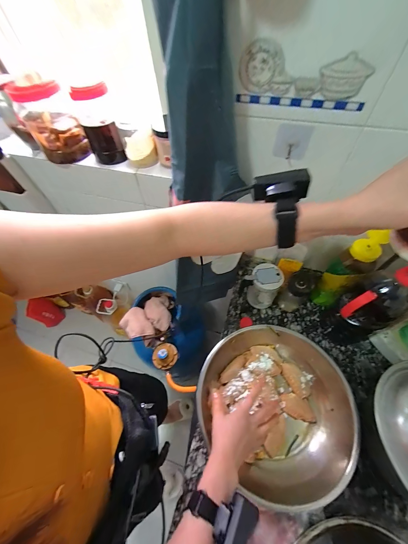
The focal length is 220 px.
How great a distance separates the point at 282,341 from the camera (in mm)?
527

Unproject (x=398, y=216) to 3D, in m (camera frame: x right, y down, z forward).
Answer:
(0.198, -0.056, 0.221)

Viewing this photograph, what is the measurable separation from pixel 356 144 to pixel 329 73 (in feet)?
0.398

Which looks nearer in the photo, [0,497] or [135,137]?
[0,497]

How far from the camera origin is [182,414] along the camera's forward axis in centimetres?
111.6

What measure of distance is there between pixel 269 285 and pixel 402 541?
503 millimetres

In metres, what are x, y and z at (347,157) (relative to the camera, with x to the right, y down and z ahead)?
(0.258, -0.206, 0.391)

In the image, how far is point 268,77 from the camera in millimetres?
333

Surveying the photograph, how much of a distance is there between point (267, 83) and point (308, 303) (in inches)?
21.20

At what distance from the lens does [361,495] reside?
0.425 metres

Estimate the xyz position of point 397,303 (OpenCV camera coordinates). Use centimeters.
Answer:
(36.9, 6.1, 41.5)

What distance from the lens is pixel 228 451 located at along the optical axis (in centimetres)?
36.0

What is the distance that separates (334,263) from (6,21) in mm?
1013

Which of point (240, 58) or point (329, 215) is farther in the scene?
point (240, 58)

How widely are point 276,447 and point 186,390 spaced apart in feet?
1.124

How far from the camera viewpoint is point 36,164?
615 mm

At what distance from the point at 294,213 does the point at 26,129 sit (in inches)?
27.13

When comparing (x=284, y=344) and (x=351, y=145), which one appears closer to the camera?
(x=351, y=145)

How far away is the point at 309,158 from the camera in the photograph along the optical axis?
0.407 meters

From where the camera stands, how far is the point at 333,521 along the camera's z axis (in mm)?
388

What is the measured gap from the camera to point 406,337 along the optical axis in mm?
516

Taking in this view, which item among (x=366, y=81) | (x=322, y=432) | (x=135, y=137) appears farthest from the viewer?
(x=135, y=137)

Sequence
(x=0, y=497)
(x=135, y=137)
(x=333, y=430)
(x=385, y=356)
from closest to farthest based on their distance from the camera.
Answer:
(x=0, y=497) < (x=333, y=430) < (x=135, y=137) < (x=385, y=356)
